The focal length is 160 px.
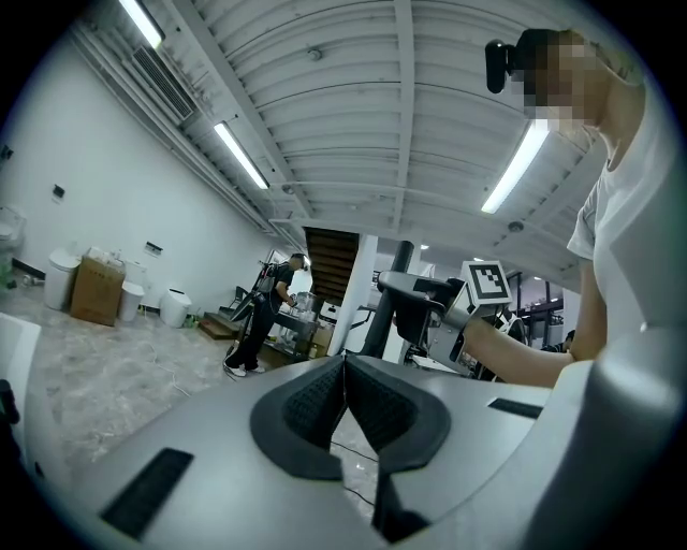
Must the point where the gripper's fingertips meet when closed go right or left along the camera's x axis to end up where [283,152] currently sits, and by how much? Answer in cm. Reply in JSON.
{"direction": "left", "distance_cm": 84.0}

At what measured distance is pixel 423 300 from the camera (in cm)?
21.1

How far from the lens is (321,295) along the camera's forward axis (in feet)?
15.99

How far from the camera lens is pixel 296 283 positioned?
200.23 inches

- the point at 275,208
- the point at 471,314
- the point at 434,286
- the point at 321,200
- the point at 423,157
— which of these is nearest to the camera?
the point at 471,314

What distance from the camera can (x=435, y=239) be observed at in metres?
2.60

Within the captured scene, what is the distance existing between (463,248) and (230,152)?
14.161 ft

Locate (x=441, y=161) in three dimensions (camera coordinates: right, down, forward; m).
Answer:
(1.119, -1.286, 1.442)

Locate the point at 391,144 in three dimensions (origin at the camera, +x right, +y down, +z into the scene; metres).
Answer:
(0.541, -1.454, 1.473)

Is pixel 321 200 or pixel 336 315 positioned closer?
pixel 321 200

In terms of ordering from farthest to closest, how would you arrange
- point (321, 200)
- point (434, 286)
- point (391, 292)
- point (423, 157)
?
point (321, 200)
point (423, 157)
point (391, 292)
point (434, 286)

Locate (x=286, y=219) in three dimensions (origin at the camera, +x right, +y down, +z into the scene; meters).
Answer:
(-1.207, -1.197, 3.276)

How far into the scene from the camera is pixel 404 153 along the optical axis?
134.6 cm

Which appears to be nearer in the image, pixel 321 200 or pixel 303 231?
pixel 321 200

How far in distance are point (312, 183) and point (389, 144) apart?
1.11 meters

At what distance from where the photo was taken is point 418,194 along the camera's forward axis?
2036mm

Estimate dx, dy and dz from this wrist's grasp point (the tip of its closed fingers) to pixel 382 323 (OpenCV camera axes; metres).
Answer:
(0.052, 0.019, 0.124)

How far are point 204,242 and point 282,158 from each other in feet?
7.21

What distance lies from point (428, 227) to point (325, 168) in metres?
1.97

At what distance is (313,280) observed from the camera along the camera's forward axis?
468.3cm

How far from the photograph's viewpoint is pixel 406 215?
8.322 ft

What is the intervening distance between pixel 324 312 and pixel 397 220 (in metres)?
2.34

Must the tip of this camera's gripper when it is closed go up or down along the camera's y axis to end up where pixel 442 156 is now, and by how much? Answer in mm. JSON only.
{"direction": "up", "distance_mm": 1363}

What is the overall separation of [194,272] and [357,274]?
3.17 meters

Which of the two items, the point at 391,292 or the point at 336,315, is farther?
the point at 336,315

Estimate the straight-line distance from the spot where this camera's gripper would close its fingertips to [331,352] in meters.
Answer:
2.69

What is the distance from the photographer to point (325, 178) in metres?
2.28
